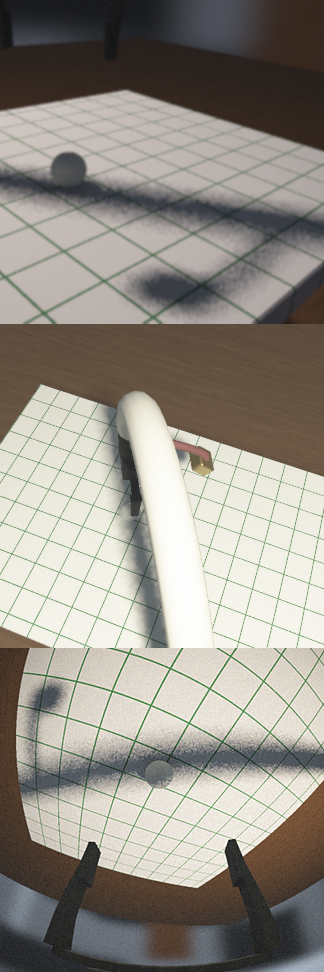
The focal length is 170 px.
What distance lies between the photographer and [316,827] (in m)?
1.241

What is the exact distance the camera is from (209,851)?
1.278ft

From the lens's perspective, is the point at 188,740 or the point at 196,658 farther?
the point at 188,740

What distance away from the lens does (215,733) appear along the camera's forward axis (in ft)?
0.678

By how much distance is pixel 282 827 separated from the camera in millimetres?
1241

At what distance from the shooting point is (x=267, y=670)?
134 mm

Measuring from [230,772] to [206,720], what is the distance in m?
0.090

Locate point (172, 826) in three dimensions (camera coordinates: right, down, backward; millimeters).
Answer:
(20, 33, -332)

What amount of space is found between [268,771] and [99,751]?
0.272m

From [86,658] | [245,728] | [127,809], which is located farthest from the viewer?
[127,809]

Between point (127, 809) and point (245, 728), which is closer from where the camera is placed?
point (245, 728)

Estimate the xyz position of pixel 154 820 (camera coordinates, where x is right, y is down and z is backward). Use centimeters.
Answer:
(-1.4, 2.1, -32.3)

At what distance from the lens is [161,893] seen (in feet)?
7.329

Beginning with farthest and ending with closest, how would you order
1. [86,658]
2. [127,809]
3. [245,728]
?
[127,809] > [245,728] > [86,658]

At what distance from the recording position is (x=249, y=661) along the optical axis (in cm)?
13.3

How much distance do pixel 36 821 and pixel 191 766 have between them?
1.252ft

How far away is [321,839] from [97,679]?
243.5cm

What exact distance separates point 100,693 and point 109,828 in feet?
0.827

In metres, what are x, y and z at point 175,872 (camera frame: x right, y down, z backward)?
(0.038, 0.182, -0.465)

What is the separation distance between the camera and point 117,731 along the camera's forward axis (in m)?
0.210

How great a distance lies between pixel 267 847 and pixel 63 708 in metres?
1.822

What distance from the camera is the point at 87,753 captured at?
0.759 feet
